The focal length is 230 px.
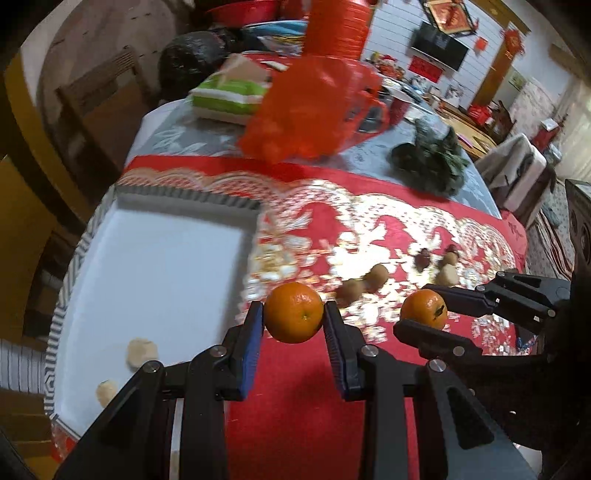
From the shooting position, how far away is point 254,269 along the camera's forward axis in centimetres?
24.4

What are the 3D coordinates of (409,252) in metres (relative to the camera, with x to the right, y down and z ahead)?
(0.159, 0.005, 0.285)

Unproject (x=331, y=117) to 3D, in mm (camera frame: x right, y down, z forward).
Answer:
(47, -162, 246)

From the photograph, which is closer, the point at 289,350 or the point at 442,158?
the point at 289,350

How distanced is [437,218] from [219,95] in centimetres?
44.2

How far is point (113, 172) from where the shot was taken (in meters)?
0.55

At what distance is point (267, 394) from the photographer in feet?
0.60

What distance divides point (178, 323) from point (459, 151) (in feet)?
1.75

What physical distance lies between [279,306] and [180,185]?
26.2cm

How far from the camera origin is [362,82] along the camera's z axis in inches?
8.03

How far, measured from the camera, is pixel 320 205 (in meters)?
0.30

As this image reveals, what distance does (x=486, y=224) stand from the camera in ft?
1.17

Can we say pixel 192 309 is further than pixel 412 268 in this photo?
No

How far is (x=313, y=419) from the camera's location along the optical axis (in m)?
0.17

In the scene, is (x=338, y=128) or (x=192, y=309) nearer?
(x=192, y=309)

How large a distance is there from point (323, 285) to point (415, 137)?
0.31 m

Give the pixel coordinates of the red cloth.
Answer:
(296, 425)

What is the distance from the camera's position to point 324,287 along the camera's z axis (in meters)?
0.24
